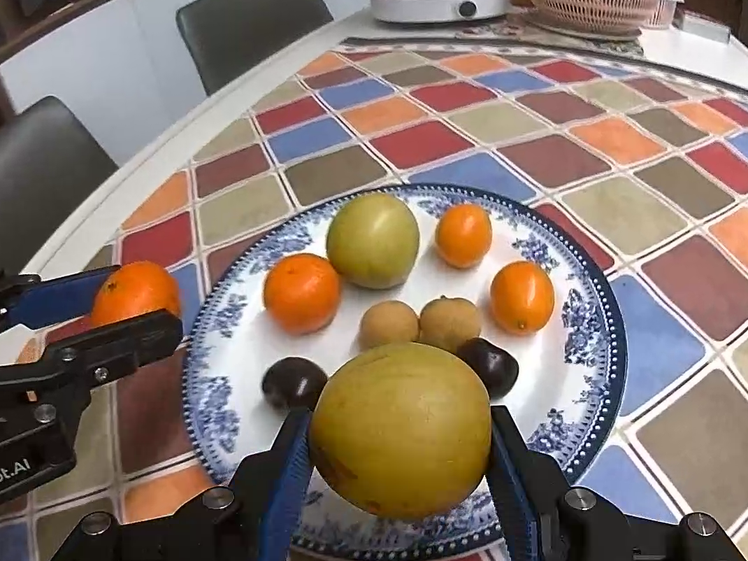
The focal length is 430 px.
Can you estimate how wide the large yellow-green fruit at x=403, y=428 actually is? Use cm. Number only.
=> 4.6
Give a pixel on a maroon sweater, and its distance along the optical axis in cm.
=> maroon sweater not visible
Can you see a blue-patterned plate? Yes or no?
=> yes
